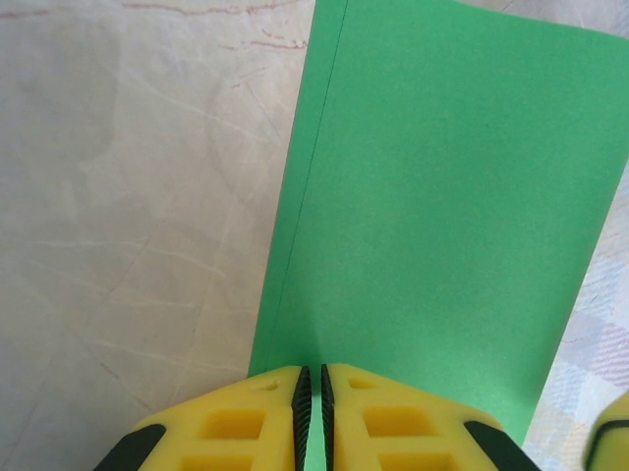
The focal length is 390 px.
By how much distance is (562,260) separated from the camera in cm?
15.6

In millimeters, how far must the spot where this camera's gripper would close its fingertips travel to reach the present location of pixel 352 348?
13

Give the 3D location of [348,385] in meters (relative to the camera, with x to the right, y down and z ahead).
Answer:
(0.008, 0.029, 0.076)

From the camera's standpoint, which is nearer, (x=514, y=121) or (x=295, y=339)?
(x=295, y=339)

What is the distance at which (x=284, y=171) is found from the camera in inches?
2.89

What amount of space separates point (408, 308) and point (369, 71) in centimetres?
6.2

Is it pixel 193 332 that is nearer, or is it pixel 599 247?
pixel 193 332

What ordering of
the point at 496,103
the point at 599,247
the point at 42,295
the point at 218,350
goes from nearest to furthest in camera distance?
the point at 42,295 < the point at 218,350 < the point at 496,103 < the point at 599,247

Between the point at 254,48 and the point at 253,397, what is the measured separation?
0.201ft

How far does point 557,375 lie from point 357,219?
20.8 cm

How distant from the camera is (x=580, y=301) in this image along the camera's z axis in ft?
0.679

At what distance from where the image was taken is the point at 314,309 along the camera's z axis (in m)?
0.087

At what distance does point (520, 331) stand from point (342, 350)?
100mm

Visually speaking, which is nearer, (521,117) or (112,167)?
(112,167)

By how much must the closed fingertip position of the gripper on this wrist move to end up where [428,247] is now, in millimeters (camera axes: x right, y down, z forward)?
(31, -32, 10)

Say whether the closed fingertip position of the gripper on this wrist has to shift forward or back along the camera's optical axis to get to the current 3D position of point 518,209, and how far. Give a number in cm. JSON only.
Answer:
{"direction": "forward", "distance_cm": 3.2}

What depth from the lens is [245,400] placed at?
0.231 feet

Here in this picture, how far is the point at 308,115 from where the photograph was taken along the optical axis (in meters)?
0.073

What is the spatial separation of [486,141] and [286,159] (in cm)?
6.2

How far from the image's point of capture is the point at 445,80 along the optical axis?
8.9cm

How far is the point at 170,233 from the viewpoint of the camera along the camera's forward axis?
64mm

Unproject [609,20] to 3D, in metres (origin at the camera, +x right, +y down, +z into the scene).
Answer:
(0.105, -0.076, 0.134)

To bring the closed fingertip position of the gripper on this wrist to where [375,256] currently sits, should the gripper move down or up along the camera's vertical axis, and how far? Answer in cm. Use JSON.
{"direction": "up", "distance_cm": 3.0}

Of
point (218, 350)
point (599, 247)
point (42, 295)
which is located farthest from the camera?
point (599, 247)

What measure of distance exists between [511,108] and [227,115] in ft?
0.275

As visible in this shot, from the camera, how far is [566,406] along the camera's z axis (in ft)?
0.836

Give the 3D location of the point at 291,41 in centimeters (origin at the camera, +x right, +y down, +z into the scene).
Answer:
(-0.3, -3.4, 6.7)
